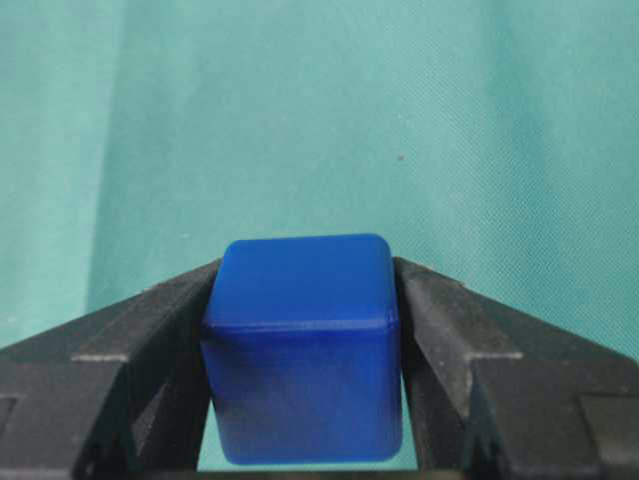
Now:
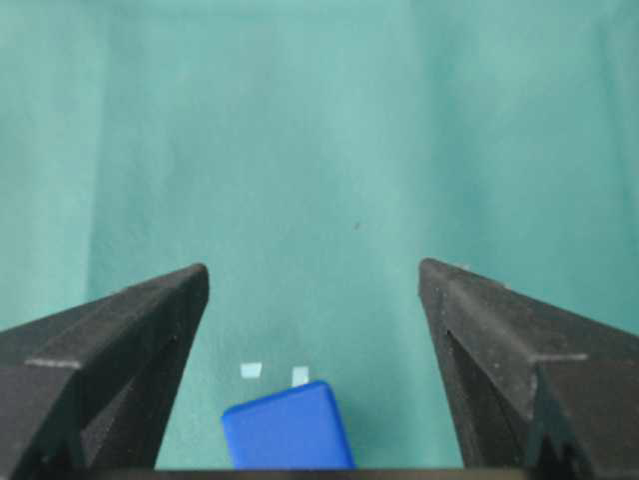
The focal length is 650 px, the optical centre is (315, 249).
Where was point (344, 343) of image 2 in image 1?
hidden
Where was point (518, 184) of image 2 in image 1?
[577, 121]
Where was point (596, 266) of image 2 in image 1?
out of view
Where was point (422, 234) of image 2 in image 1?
[471, 171]
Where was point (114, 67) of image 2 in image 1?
out of view
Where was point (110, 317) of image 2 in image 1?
on the gripper
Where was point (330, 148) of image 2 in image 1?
[375, 75]
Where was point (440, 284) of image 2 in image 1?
on the gripper
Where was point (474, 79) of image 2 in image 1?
[533, 6]
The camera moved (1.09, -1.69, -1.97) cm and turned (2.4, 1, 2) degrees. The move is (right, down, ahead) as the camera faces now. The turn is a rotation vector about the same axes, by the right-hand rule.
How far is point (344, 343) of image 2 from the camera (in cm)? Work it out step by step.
Same point in image 1: hidden, so can't triangulate
Depth by eye ≈ 28.2 cm
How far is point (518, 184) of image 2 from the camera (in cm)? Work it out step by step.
Same point in image 1: (577, 121)
Lens distortion: small
Corrected for the turn = (577, 121) rotated by (-2.4, -1, -2) degrees = (558, 141)
Disparity in y = 141 − 184 = -43 px
Pixels from centre = 141 − 249 = -108 px
Depth = (focal length × move down − pixels from centre × move ahead) / disparity = (650 × (-1.69) − (-108) × (-1.97)) / (-43) = (-1098.5 − 212.76) / (-43) = -1311.26 / (-43) = 30.5 cm
